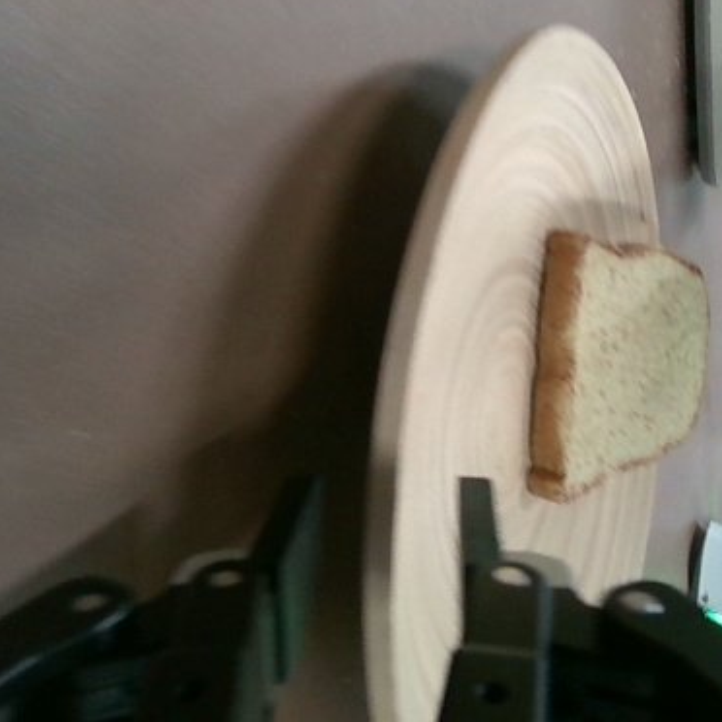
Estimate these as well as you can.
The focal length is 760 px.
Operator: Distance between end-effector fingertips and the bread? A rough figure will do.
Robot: approximately 21 cm
